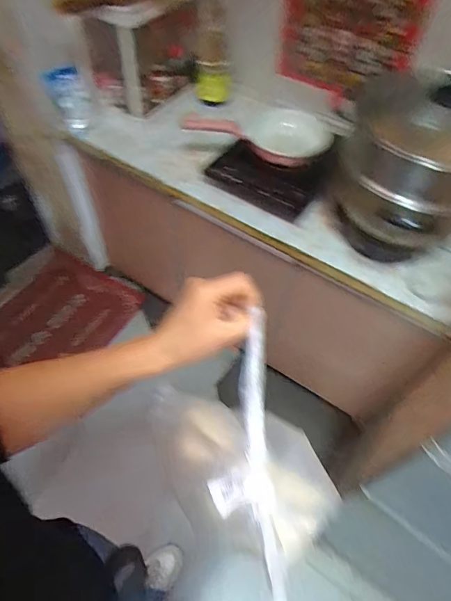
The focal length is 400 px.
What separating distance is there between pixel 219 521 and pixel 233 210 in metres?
0.944

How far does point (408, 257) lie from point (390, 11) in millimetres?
667

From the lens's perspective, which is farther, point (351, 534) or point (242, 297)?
point (351, 534)

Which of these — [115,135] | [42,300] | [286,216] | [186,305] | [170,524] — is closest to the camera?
[186,305]

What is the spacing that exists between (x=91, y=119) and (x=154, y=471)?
42.37 inches

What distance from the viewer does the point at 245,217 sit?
41.77 inches

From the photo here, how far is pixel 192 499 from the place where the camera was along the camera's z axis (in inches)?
49.65

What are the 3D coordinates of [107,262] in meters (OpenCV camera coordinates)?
(-0.502, -0.162, 1.695)

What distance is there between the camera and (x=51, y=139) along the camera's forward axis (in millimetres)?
1173

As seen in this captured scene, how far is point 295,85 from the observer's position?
119.5 centimetres

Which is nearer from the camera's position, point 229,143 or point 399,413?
point 229,143

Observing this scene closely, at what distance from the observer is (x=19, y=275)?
5.521 feet

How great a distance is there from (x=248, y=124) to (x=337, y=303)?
1.903 ft

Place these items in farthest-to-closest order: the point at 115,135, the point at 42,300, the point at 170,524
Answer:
1. the point at 42,300
2. the point at 170,524
3. the point at 115,135

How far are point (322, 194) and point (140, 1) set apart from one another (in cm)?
61.3

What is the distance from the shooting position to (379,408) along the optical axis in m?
1.251

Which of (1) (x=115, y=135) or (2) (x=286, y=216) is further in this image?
(1) (x=115, y=135)

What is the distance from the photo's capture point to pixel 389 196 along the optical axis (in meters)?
0.729

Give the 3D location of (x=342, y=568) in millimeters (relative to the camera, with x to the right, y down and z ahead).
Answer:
(356, 819, 1216)

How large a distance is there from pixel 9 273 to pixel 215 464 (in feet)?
5.470

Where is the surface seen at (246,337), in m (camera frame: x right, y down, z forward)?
(0.018, 0.033, 0.347)

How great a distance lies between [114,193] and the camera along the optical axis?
1284 mm

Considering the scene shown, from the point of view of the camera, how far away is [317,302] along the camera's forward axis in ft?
4.034
